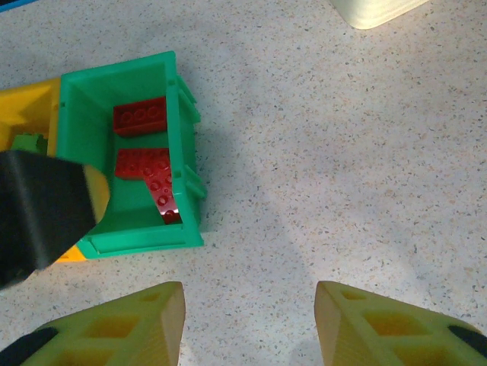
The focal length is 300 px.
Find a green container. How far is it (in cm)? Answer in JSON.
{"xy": [127, 209], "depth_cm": 33.0}
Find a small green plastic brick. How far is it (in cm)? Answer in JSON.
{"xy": [31, 142], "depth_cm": 33.7}
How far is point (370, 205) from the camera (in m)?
0.29
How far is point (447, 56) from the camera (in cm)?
31.4
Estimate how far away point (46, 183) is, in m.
0.15
